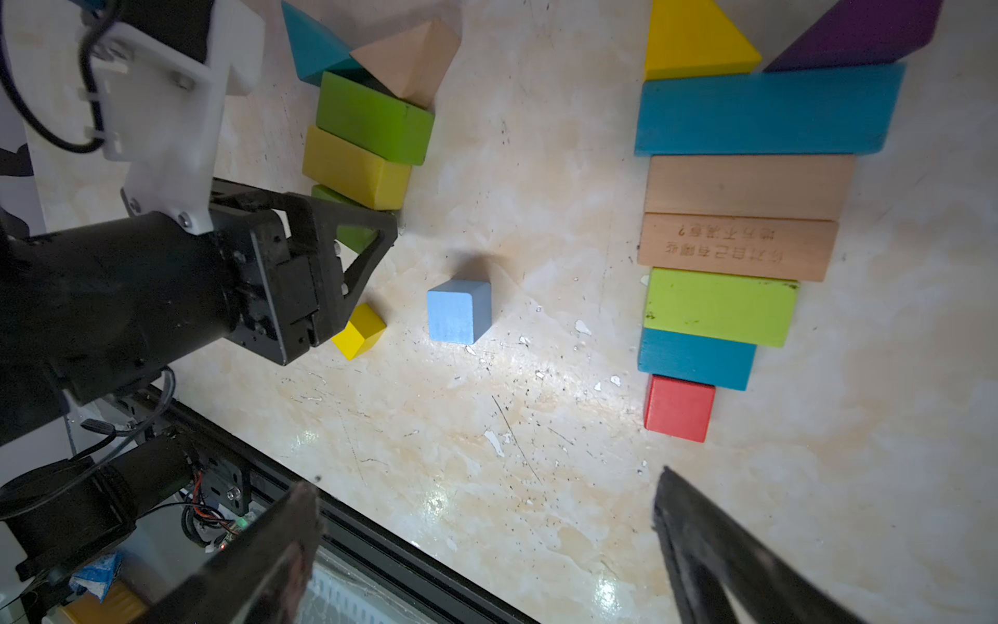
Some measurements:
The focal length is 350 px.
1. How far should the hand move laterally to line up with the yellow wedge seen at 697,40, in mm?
82 millimetres to the right.
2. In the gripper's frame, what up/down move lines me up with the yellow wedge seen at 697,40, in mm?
112 millimetres up.
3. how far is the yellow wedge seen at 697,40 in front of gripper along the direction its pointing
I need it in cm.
10.5 centimetres.
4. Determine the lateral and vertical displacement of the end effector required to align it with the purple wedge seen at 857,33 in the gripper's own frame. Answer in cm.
12.9 centimetres to the right, 11.2 centimetres up.
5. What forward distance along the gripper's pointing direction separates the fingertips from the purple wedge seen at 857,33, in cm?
8.7 centimetres.
